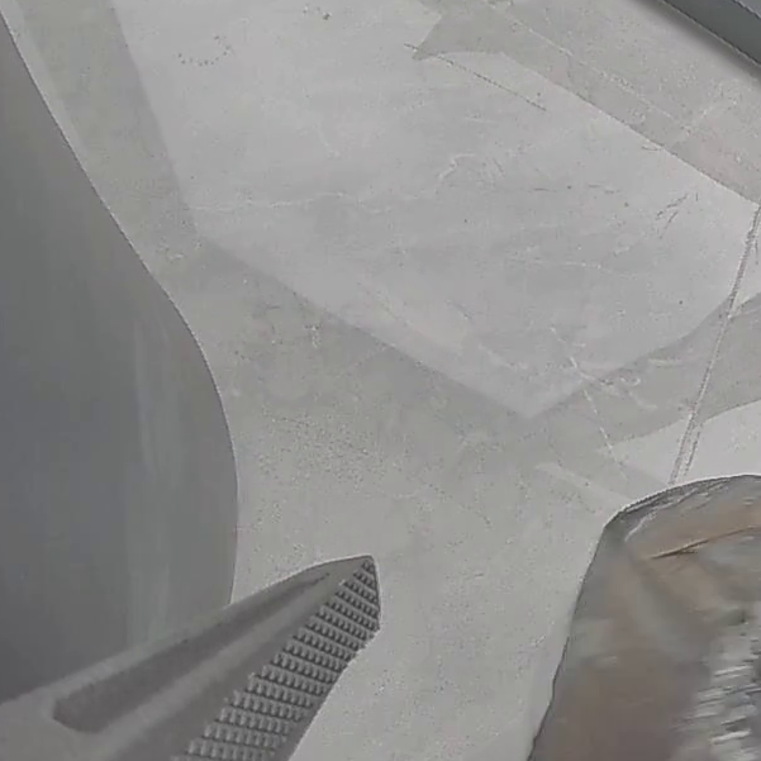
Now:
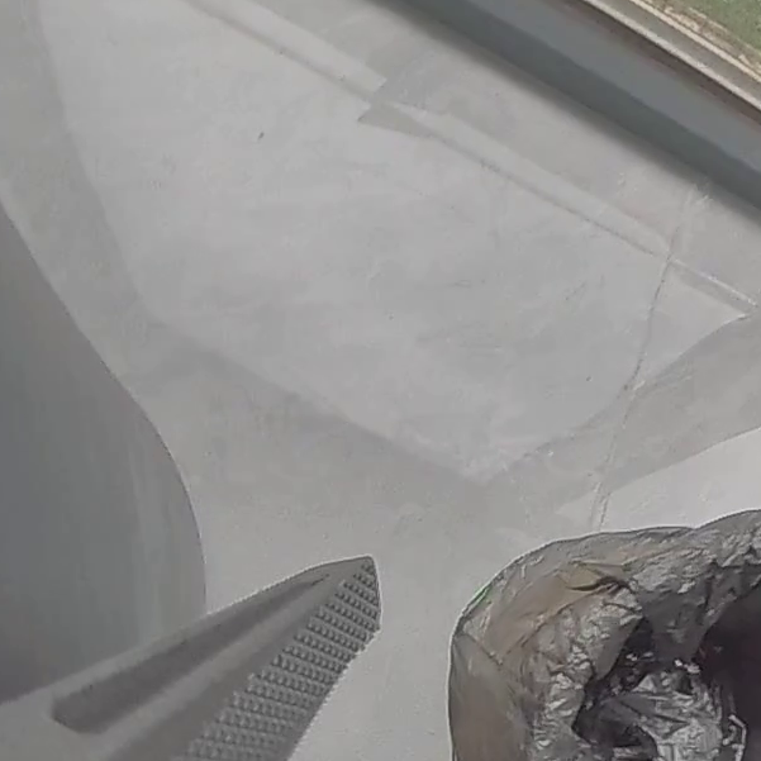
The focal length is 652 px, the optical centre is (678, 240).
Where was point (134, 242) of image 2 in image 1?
[179, 125]
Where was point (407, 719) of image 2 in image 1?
[461, 676]
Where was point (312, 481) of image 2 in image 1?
[367, 400]
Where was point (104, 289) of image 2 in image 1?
[142, 175]
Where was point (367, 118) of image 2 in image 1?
[445, 5]
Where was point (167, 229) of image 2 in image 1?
[217, 113]
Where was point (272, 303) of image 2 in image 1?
[332, 197]
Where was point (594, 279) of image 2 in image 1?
[688, 194]
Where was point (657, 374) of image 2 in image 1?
[753, 303]
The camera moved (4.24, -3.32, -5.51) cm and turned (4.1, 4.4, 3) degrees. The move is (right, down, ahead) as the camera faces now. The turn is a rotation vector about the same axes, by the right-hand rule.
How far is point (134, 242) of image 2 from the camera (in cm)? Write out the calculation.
Same point in image 1: (179, 125)
Lens distortion: too large to triangulate
Estimated depth ≈ 38.6 cm
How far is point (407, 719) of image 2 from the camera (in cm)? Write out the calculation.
Same point in image 1: (461, 676)
Lens distortion: too large to triangulate
Estimated depth ≈ 35.1 cm
